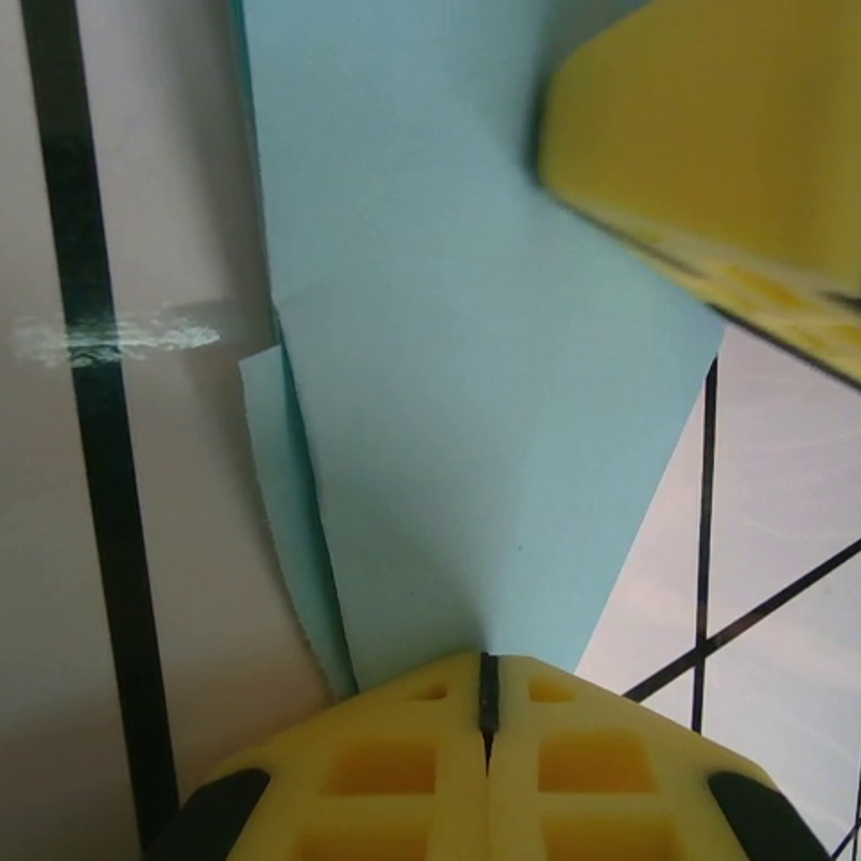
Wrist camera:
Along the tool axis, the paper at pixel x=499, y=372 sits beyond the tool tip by 0.017 m.
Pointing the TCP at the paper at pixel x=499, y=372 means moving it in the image up.
